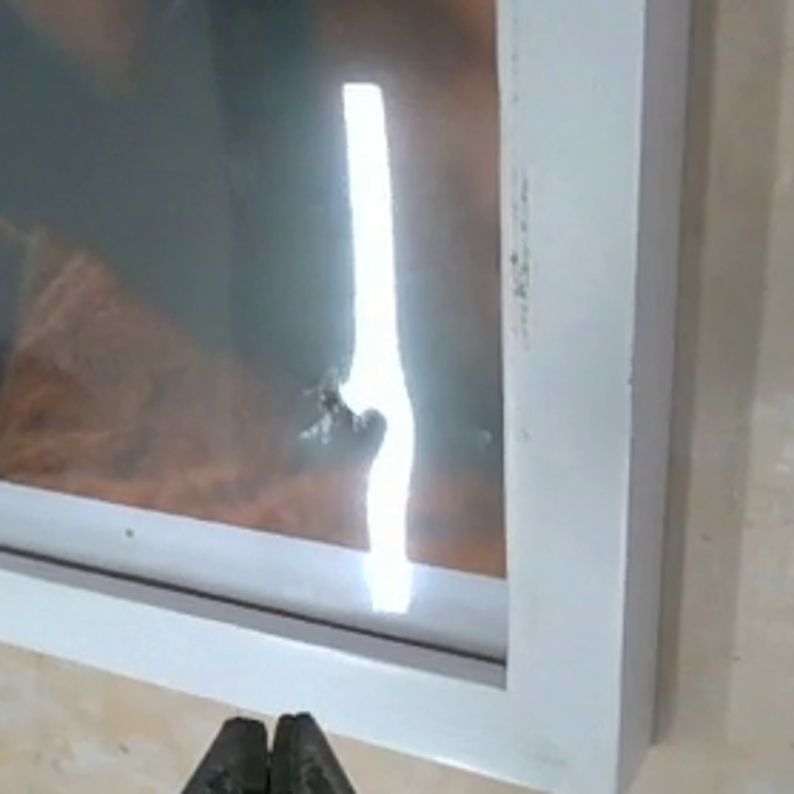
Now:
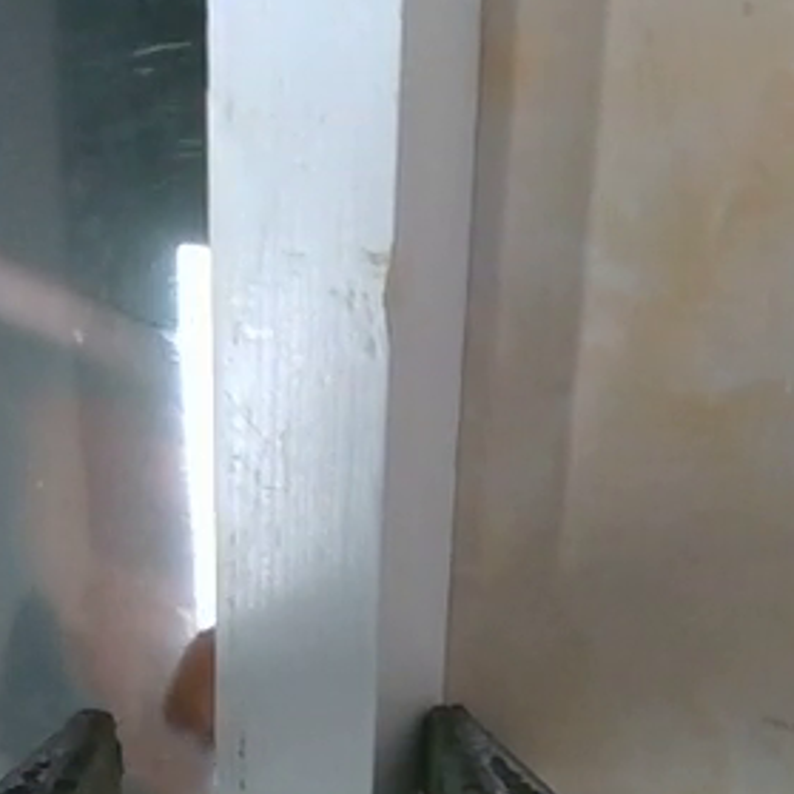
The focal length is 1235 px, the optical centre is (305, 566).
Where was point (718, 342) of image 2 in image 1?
out of view
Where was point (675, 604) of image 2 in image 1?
out of view
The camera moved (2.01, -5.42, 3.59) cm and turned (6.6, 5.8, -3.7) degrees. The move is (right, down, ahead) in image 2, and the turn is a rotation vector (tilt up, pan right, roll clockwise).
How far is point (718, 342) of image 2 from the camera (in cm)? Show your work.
In image 1: out of view, so can't triangulate
Estimated depth ≈ 12.2 cm
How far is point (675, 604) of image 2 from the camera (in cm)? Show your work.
In image 1: out of view, so can't triangulate
Estimated depth ≈ 13.2 cm
